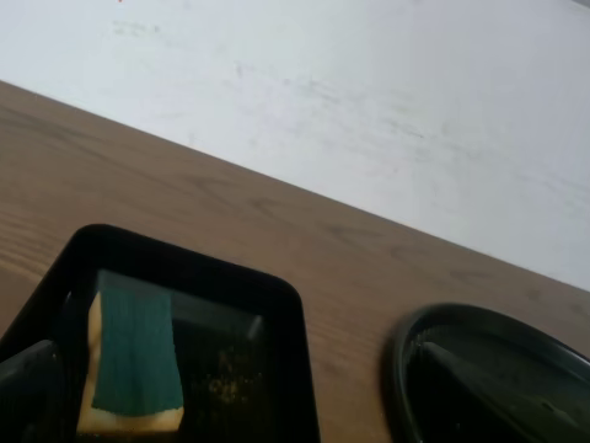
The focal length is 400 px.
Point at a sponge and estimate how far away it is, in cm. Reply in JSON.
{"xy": [133, 400], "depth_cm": 22.1}
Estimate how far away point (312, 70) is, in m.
0.538
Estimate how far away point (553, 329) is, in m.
0.529
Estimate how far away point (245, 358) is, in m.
0.308
